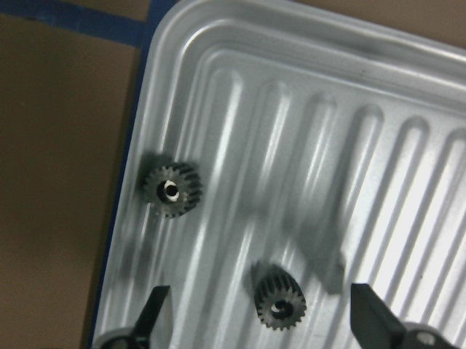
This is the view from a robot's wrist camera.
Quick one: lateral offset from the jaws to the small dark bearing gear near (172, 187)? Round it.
left 4 cm

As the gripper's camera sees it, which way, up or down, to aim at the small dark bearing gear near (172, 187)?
up

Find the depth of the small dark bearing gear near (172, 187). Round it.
14 cm

